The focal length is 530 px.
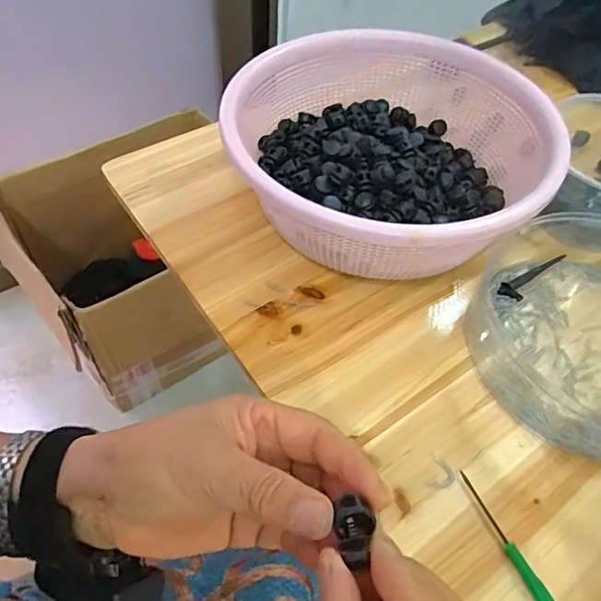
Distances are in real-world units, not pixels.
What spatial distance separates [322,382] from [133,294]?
2.028 ft

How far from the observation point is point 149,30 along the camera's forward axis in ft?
4.047

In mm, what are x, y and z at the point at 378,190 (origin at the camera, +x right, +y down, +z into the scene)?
(64, -90, 435)

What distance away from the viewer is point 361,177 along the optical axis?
1.434 feet

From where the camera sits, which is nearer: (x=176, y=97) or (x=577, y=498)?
(x=577, y=498)

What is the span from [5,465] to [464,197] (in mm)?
400

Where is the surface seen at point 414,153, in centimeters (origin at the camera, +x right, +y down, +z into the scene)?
(10.2, -13.2, 47.6)

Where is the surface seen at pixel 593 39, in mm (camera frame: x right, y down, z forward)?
(359, -321, 652)

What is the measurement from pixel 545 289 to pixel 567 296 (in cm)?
1.9

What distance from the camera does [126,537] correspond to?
243 millimetres

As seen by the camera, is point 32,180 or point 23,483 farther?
point 32,180

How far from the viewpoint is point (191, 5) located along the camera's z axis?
1.220m

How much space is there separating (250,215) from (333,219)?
0.161m

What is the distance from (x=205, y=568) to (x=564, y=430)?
0.352 metres

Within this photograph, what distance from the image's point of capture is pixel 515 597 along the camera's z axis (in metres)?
0.317

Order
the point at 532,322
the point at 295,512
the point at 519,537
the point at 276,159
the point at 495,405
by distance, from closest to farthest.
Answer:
1. the point at 295,512
2. the point at 519,537
3. the point at 495,405
4. the point at 532,322
5. the point at 276,159

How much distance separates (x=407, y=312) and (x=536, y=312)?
0.351ft

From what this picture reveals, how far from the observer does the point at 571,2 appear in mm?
668

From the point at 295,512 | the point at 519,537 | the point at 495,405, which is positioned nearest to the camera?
the point at 295,512

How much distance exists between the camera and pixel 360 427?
1.247 ft

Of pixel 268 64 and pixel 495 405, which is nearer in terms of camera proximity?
pixel 495 405

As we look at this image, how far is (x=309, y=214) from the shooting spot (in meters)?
0.373

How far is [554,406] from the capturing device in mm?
391
